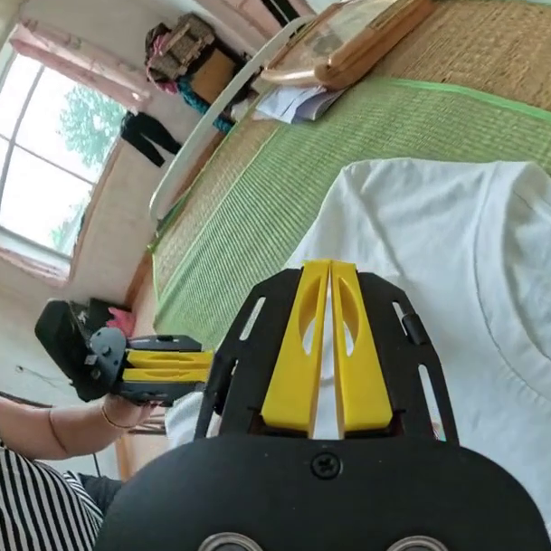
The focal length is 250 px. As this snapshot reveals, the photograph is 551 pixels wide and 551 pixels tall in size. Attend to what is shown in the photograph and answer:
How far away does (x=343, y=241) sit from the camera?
256 millimetres

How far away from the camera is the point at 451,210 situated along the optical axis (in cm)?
17.6

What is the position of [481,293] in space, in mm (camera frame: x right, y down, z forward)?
(146, 14, 142)

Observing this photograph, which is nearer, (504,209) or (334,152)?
(504,209)

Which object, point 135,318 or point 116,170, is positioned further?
point 135,318

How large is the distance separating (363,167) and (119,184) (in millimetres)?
3163

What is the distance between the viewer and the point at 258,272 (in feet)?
1.182

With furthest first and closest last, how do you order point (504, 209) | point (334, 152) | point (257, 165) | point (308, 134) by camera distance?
point (257, 165) > point (308, 134) > point (334, 152) > point (504, 209)

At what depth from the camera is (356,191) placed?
0.257 m

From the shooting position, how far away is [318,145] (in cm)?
35.6

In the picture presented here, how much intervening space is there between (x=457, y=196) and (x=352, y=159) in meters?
0.153

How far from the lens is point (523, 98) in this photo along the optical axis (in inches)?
5.21

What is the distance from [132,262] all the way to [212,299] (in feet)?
11.229

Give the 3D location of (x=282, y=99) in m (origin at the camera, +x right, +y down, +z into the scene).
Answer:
(0.000, -0.374, 0.473)

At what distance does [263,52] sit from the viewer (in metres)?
0.586

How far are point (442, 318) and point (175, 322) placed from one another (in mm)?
508

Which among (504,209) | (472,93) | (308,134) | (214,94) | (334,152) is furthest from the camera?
(214,94)

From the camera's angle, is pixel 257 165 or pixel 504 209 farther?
pixel 257 165

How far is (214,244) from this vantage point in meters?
0.501

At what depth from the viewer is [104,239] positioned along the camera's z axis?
2.892 metres

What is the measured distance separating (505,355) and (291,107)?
1.607ft

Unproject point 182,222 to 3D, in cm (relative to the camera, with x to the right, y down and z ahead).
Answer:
(-27.5, -15.2, 72.1)

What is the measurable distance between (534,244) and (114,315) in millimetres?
3940
